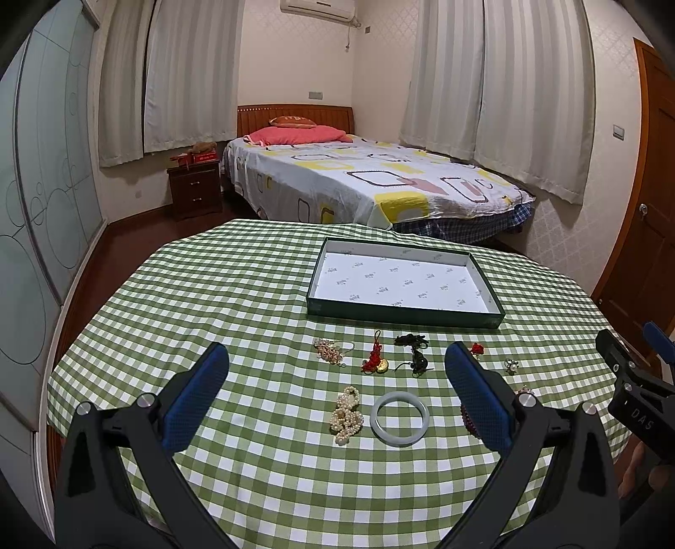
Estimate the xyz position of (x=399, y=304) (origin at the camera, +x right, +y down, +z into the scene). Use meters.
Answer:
(0.106, 0.053, 0.434)

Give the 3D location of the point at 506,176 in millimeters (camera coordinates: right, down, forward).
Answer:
(1203, -685, 1477)

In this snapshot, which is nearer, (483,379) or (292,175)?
(483,379)

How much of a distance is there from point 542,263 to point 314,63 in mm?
2894

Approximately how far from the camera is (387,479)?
0.20 meters

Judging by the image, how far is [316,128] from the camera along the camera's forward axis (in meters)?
2.14

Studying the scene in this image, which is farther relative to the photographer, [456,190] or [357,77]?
[357,77]

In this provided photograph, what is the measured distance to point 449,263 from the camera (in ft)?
1.80

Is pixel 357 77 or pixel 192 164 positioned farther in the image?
pixel 357 77

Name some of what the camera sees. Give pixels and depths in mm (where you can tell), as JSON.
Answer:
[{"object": "green checked tablecloth", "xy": [211, 296], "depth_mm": 425}, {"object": "pale bangle", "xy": [400, 417]}]

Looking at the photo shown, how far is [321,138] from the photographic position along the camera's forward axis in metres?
2.08

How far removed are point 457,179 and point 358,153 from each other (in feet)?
2.08

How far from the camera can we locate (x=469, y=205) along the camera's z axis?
3.200ft

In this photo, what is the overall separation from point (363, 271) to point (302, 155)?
109.1 cm

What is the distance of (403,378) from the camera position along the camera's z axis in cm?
31.0

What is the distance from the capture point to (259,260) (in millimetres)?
530

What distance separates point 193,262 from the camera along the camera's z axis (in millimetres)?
513

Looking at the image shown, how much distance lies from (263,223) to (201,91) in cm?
200.2
